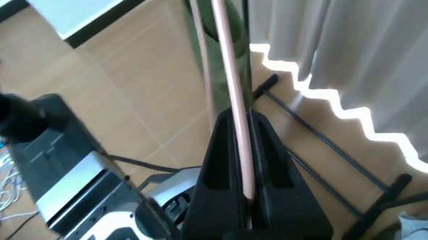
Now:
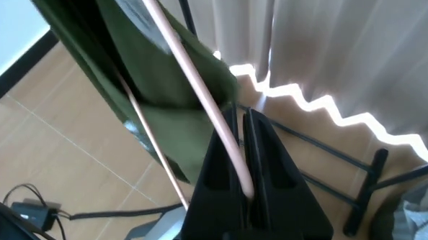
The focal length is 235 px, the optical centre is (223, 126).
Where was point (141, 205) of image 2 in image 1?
[164, 163]
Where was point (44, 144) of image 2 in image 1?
[100, 92]
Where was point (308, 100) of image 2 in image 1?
[344, 108]
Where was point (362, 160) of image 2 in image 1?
[382, 179]
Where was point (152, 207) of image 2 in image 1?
[172, 166]
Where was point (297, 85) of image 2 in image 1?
[336, 91]
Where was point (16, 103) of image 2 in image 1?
[86, 54]
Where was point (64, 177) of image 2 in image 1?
[109, 122]
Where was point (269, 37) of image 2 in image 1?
[318, 38]
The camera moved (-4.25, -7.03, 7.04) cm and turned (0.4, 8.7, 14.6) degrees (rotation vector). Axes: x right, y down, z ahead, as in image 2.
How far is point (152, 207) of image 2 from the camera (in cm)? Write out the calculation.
Same point in image 1: (172, 166)
Lens distortion: small
Without the rotation = (172, 166) rotated by (-0.4, -8.7, -14.6) degrees = (146, 186)
Disparity in y = 186 − 207 = -21 px
Pixels from centre = 186 − 126 = 60 px
Depth = (focal length × move down − pixels from centre × move ahead) ÷ disparity = (235 × (-7.03) − 60 × 7.04) ÷ (-21) = (-1652.05 − 422.4) ÷ (-21) = -2074.45 ÷ (-21) = 98.8 cm
